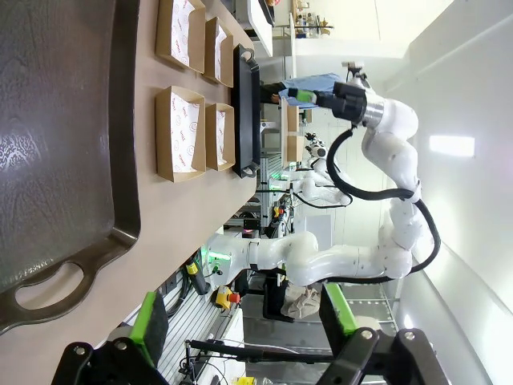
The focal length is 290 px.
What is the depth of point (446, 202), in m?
2.831
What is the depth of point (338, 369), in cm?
7.4
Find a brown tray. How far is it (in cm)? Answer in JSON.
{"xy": [70, 200], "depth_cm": 25.1}
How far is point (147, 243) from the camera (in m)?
0.404
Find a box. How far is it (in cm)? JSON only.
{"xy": [163, 99], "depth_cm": 40.7}
